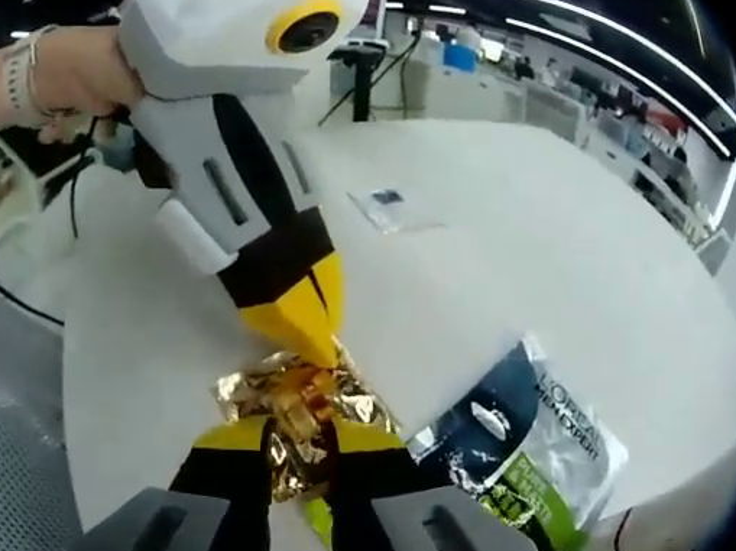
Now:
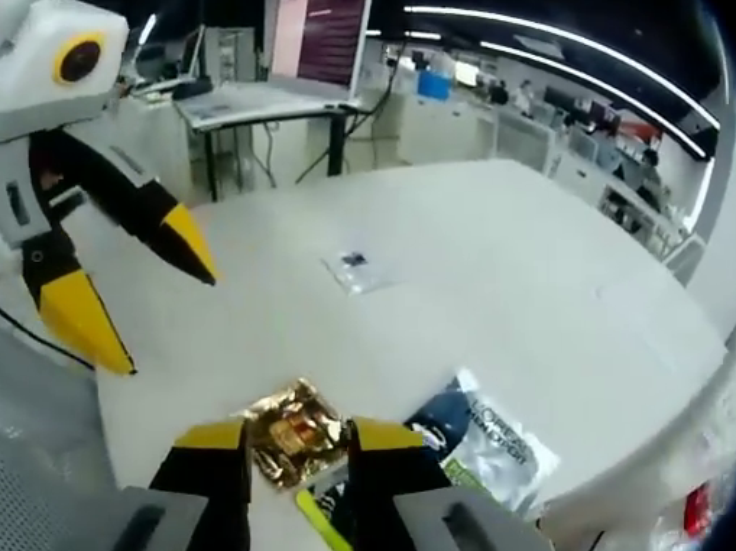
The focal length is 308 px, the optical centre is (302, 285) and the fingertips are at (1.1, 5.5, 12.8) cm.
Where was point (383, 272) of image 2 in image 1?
[420, 213]
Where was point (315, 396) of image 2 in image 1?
[340, 360]
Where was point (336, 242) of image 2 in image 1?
[365, 180]
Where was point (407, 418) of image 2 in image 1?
[465, 394]
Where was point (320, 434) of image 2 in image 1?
[343, 413]
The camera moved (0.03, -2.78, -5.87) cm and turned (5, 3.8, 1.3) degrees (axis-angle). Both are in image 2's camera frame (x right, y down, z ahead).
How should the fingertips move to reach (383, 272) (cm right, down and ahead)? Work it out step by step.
In image 1: (420, 213)
Lens distortion: too large to triangulate
Depth by eye ≈ 31.1 cm
Right of the camera ≈ 8.4 cm
Down from the camera ≈ -1.3 cm
From the fingertips = (right, down, depth) − fingertips = (8.4, -1.3, 31.1) − (1.1, 5.5, 12.8) = (7.3, -6.8, 18.3) cm
Would the fingertips close on that exact spot? no
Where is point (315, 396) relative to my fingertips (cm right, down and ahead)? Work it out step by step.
In image 1: (340, 360)
Lens distortion: small
Corrected for the turn = (340, 360) rotated by (-5, -3.8, -1.3) degrees = (322, 388)
Disparity in y = 388 − 396 = -8 px, too small to triangulate
Depth by eye ≈ 20.4 cm
Right of the camera ≈ 1.0 cm
Down from the camera ≈ 7.8 cm
From the fingertips = (right, down, depth) − fingertips = (1.0, 7.8, 20.4) − (1.1, 5.5, 12.8) = (-0.1, 2.3, 7.6) cm
Would the fingertips close on that exact spot? no
